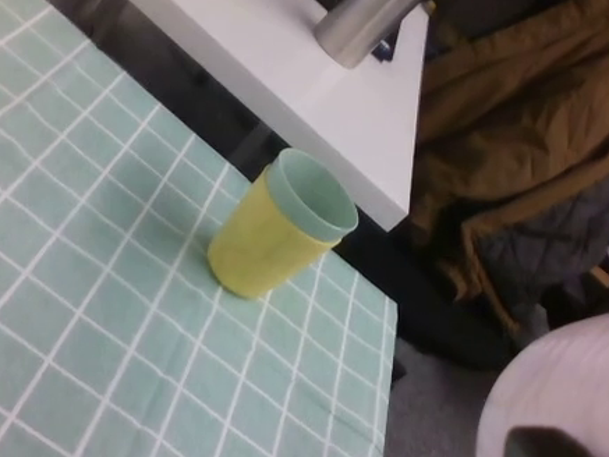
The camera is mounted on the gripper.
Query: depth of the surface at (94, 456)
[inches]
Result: 17.4
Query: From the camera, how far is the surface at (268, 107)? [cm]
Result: 94.8
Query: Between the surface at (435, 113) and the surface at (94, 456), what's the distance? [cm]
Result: 142.2
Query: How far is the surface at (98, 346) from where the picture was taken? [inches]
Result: 19.6
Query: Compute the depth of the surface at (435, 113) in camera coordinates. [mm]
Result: 1765
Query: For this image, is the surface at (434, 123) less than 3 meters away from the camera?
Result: yes
